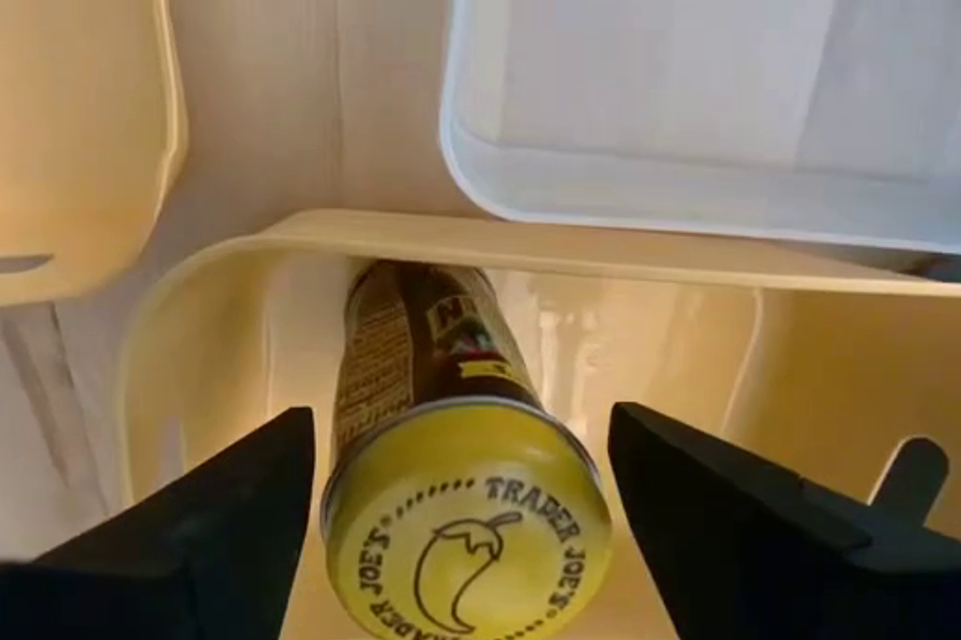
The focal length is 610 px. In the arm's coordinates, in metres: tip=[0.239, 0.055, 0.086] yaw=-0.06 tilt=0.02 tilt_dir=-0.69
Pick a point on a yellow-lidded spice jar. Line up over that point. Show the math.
Yellow-lidded spice jar: at (454, 531)
Going straight down, the gripper lands at: (462, 436)
Error right in the image ≈ -0.003 m
Error up in the image ≈ -0.007 m
Image right, in the arm's axes = (cos(yaw), sin(yaw)) = (cos(-0.06), sin(-0.06)) = (0.998, -0.060)
Image up, in the arm's axes = (-sin(yaw), cos(yaw)) = (0.060, 0.998)
Move = error right × image right + error up × image up = -0.003 × (0.998, -0.060) + (-0.007) × (0.060, 0.998) = (-0.003, -0.007) m
Goal = tip + move = (0.239, 0.055) + (-0.003, -0.007) = (0.236, 0.048) m
Length of the move = √((-0.003)² + (-0.007)²) = 0.008 m
Lined up already (within 0.02 m)? 0.008 < 0.02, so yes
